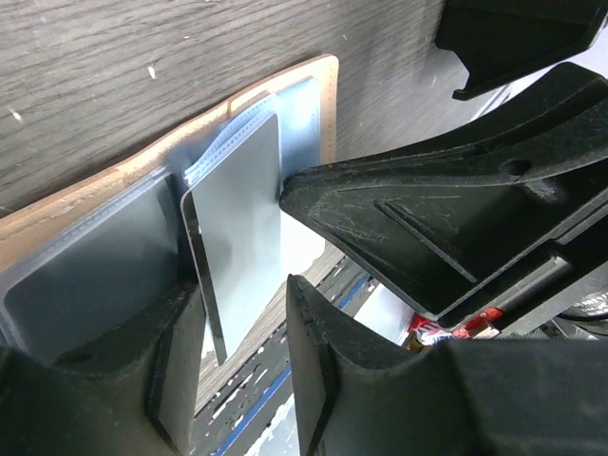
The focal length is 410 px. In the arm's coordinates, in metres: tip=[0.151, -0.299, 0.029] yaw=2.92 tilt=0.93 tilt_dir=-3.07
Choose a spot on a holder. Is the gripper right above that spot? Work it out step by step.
Holder: pixel (38, 228)
Spot straight below the gripper: (219, 266)
Gap right in the image ≈ -0.056 m
Gap up in the image ≈ 0.048 m
Image right, in the arm's axes = (cos(yaw), sin(yaw)) = (cos(2.92), sin(2.92)) = (-0.976, 0.220)
Image up, in the arm's axes = (-sin(yaw), cos(yaw)) = (-0.220, -0.976)
Move = gap right × image right + gap up × image up = -0.056 × (-0.976, 0.220) + 0.048 × (-0.220, -0.976) = (0.044, -0.059) m
New position = tip + move = (0.151, -0.299) + (0.044, -0.059) = (0.195, -0.358) m
Distance to move = √(0.044² + (-0.059)²) = 0.074 m
Lined up (within 0.02 m)? 0.074 ≥ 0.02, so no
